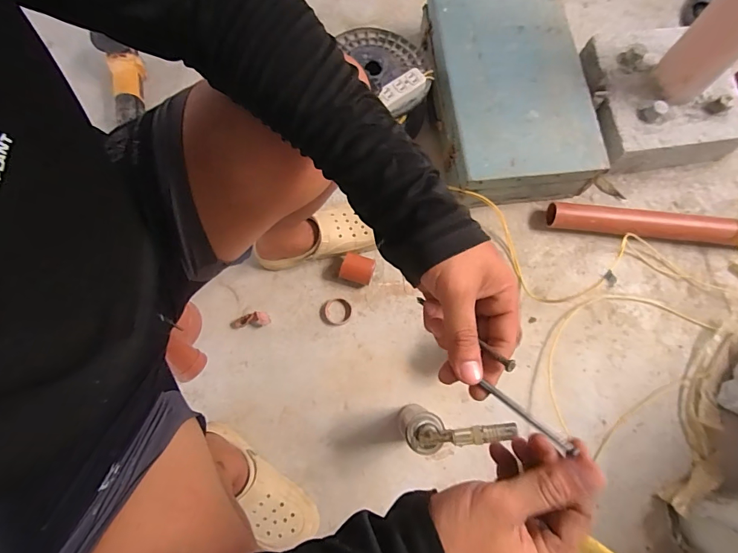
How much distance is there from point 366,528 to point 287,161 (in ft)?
1.106

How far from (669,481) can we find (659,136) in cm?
70.3

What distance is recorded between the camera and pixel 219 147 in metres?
0.396

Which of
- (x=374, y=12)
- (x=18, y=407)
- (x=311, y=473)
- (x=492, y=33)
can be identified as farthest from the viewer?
(x=374, y=12)

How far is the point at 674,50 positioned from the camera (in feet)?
2.515

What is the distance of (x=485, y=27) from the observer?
0.869 meters

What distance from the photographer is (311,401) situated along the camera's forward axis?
778 millimetres

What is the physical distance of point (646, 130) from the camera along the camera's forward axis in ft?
2.698

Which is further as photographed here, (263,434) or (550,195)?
(550,195)

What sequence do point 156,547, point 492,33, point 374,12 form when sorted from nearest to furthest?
point 156,547 < point 492,33 < point 374,12

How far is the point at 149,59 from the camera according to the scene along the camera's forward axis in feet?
3.039

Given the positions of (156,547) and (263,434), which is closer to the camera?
(156,547)

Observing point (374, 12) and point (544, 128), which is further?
point (374, 12)

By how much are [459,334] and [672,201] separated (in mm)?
939

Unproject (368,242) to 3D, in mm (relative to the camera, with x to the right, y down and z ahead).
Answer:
(-1, -68, 802)

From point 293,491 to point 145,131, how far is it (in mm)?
643

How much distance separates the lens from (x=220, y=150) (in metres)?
0.398

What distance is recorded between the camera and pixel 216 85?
1.128ft

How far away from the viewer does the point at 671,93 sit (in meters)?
0.812

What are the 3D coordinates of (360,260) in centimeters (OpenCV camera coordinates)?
(-1.7, -3.2, 80.8)

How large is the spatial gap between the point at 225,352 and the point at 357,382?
277 millimetres

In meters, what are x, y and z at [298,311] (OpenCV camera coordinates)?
(-0.150, 0.077, 0.826)

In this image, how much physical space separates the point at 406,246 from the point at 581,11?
3.702ft
